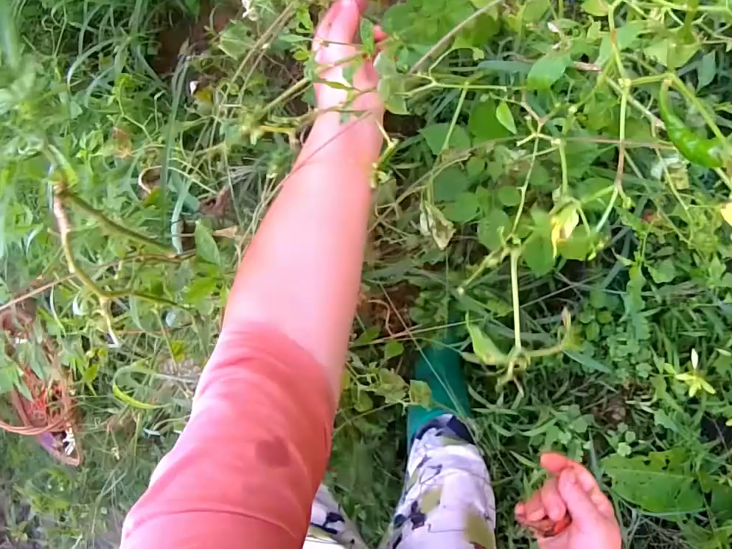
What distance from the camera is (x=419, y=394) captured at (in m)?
0.562

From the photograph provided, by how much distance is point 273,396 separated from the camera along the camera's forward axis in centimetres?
22.7

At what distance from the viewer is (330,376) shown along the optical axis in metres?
0.289

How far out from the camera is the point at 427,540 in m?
0.515

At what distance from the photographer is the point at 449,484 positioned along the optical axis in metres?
0.561

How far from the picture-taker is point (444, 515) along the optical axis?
1.745 feet

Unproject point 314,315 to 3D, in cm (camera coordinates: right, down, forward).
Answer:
(-3.4, 2.6, 29.6)

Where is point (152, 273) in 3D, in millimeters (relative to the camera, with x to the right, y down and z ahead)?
(-161, -4, 313)

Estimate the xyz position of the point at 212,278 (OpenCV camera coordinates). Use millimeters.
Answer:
(-104, 0, 294)

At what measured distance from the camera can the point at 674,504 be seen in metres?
0.471

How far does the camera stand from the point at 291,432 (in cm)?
21.8

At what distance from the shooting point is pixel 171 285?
1.057 ft
